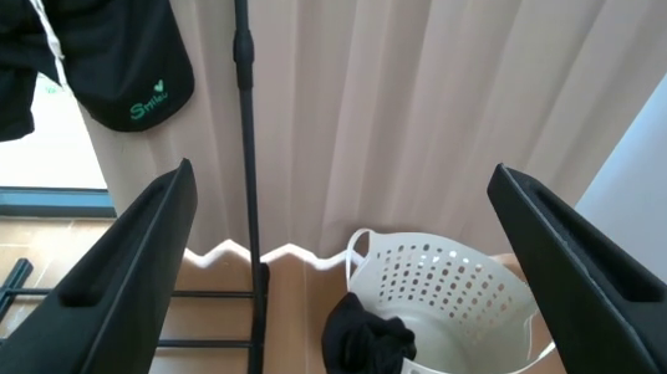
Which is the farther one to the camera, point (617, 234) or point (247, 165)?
point (617, 234)

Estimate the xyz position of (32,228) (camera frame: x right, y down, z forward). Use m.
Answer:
(-1.009, 0.138, 1.286)

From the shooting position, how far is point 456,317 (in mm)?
1107

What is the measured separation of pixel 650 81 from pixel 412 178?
602mm

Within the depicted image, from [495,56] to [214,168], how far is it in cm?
76.4

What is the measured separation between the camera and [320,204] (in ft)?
3.860

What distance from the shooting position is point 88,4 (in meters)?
0.644

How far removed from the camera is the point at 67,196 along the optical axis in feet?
4.399

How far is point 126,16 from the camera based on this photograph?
2.283 ft

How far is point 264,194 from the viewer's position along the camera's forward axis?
1.149 meters

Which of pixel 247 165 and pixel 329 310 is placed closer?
pixel 247 165

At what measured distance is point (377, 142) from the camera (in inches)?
41.81

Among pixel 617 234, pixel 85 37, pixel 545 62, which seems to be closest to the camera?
pixel 85 37

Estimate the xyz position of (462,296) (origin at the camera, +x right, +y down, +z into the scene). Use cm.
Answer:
(34.3, 29.3, 107.7)

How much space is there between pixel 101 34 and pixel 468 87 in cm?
78.0

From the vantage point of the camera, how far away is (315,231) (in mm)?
1251

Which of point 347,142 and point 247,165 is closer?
point 247,165

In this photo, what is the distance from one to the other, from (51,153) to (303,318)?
0.995 metres

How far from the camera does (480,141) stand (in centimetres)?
107.3

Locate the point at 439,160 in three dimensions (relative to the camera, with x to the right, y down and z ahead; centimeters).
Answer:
(28.8, -7.0, 110.5)

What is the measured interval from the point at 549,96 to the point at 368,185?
0.499 m

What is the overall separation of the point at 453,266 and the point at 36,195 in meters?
1.379

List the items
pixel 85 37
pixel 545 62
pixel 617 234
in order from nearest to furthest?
pixel 85 37 < pixel 545 62 < pixel 617 234
